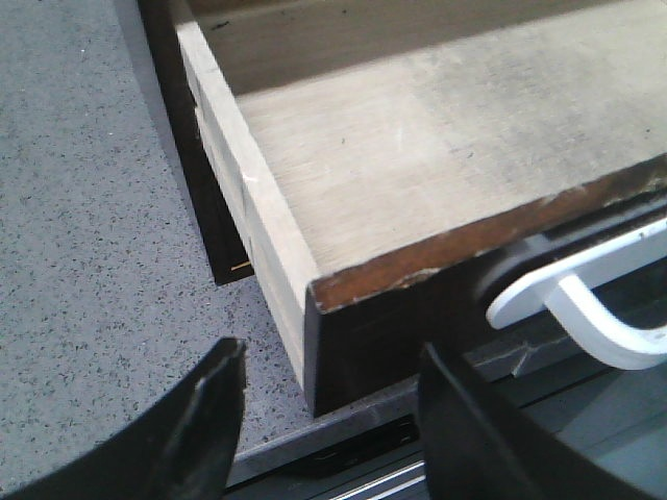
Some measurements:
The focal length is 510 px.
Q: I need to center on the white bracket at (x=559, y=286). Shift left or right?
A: right
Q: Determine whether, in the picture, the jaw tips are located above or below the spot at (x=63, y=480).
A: above
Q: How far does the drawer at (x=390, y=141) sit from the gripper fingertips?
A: 162mm
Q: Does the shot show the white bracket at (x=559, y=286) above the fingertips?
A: yes
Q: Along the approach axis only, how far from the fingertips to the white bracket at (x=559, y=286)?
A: 41mm
